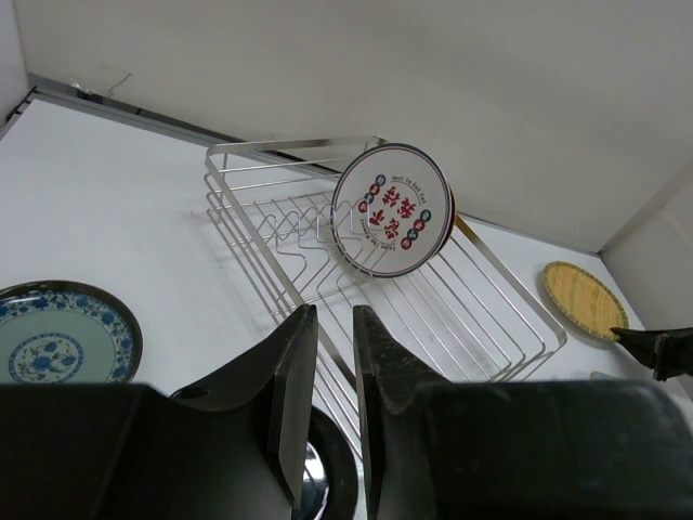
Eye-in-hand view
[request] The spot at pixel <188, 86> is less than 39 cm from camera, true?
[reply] nope
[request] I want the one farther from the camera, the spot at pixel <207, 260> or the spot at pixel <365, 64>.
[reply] spot at pixel <365, 64>
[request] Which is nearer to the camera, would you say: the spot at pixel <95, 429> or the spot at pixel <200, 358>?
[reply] spot at pixel <95, 429>
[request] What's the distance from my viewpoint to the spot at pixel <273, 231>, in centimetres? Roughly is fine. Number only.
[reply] 59
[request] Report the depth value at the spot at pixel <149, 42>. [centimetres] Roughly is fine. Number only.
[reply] 58
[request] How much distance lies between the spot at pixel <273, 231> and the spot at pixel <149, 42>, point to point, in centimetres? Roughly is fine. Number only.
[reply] 31
